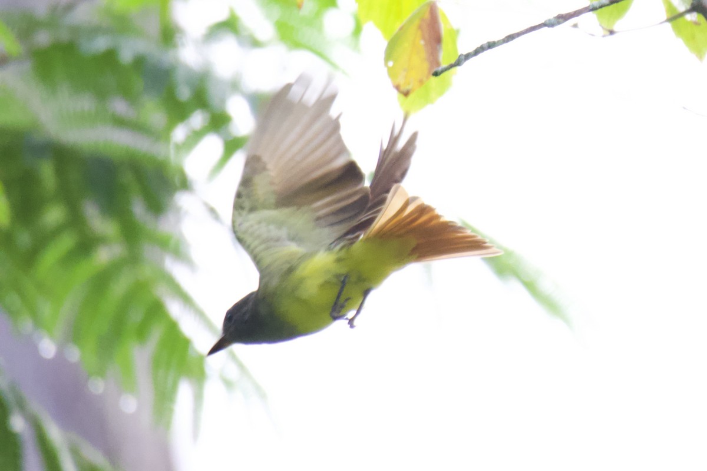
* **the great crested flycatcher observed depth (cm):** 74.0
